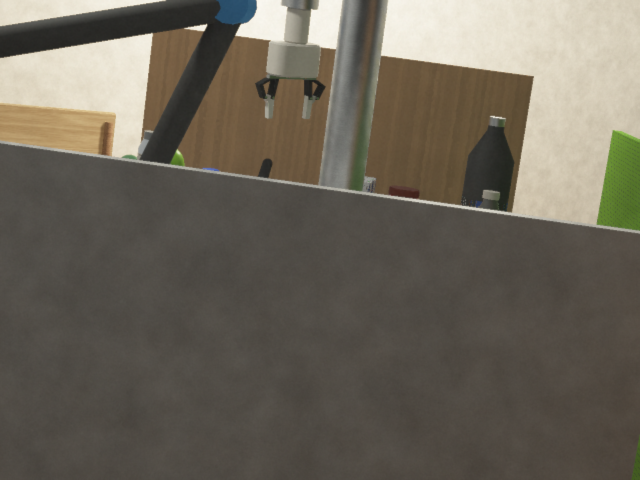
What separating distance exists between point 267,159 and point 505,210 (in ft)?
1.819

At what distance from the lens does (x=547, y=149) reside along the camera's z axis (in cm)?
583.8

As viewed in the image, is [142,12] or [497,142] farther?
[497,142]

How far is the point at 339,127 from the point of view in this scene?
183.7 cm

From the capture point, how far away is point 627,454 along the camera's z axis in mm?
1273

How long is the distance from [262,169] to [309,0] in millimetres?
505

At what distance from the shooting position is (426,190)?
2.797 meters

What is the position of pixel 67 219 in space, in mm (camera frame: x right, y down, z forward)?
(-254, -21, 1272)

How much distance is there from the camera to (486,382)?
50.03 inches

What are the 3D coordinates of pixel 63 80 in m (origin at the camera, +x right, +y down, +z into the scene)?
(-0.944, -0.587, 4.651)

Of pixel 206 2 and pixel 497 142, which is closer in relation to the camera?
pixel 206 2

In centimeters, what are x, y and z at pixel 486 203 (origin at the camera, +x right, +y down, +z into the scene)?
(29.8, -6.5, 226.0)

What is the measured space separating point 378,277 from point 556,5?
4.668 meters

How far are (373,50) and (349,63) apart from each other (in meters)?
0.040

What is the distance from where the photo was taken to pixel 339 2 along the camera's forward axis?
5.144m

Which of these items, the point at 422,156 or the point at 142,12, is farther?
the point at 422,156

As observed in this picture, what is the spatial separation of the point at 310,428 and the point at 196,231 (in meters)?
0.232

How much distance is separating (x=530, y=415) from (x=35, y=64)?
3.633 metres

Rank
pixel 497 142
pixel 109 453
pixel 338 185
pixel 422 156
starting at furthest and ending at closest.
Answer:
1. pixel 422 156
2. pixel 497 142
3. pixel 338 185
4. pixel 109 453

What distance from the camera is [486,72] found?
274.7 cm

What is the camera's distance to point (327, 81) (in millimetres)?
2773

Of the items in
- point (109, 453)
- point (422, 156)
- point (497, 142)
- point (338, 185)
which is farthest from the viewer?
point (422, 156)

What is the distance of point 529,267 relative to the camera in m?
1.249
